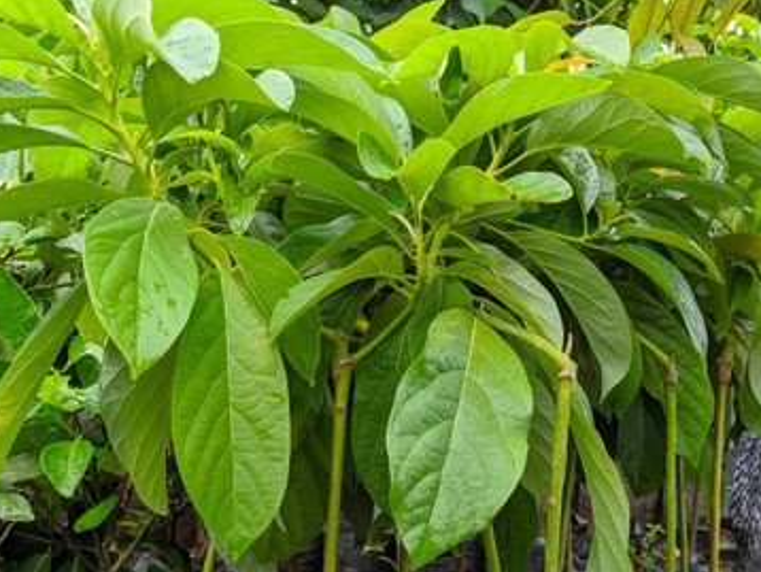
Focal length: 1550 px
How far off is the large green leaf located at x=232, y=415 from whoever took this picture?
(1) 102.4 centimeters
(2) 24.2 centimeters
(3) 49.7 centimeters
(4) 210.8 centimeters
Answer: 1
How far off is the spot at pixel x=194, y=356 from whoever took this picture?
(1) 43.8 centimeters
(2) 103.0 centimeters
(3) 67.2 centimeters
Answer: 2
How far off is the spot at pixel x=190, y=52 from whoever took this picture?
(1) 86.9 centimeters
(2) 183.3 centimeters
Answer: 1
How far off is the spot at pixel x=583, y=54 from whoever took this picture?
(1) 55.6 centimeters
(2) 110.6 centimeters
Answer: 2
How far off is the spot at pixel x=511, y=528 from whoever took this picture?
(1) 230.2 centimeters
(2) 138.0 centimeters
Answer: 2
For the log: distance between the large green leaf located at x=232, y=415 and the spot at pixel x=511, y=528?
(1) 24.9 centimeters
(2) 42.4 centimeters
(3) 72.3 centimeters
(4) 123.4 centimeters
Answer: 2
